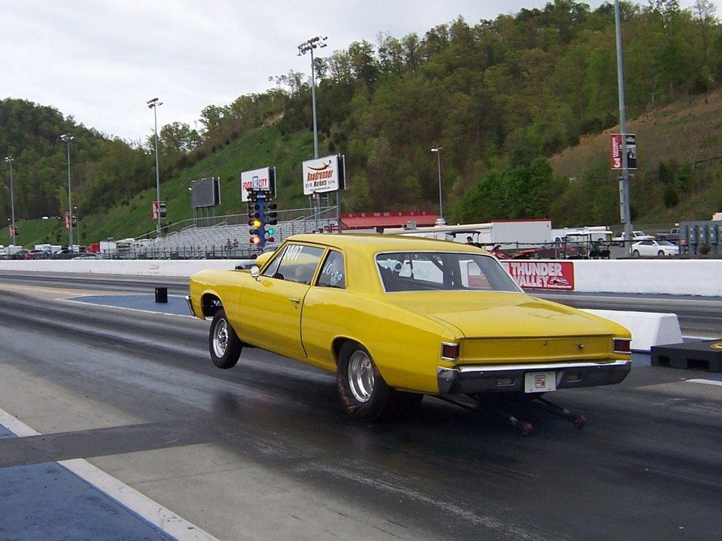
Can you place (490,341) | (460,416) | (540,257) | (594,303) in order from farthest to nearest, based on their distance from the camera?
(540,257)
(594,303)
(460,416)
(490,341)

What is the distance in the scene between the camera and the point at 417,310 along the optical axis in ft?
22.7

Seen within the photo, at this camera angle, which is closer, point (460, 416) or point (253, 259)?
point (460, 416)

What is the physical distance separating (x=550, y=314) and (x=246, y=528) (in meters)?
3.39

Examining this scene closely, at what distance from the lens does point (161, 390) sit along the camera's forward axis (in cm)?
933

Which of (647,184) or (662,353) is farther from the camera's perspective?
(647,184)

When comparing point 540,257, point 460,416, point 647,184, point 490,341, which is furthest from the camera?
point 647,184

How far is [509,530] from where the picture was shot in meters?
4.73

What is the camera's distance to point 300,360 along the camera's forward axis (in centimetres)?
835

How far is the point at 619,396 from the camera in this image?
858cm

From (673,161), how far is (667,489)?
7217 cm

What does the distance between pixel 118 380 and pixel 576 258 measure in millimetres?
30595

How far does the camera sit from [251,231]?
133ft

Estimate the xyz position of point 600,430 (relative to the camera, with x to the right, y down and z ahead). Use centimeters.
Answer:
(197, 132, 715)

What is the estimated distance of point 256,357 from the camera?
11836 millimetres

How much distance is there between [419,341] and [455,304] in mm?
802

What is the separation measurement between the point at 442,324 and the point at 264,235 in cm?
3487

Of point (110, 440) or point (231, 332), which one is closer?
point (110, 440)

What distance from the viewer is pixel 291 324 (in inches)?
325

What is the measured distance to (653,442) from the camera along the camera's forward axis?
6.68 m

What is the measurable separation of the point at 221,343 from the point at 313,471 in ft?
14.8

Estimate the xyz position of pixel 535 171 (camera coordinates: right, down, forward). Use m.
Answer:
(15.92, -9.09, 79.31)

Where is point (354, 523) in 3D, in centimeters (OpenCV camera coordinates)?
(-4, 143, 491)
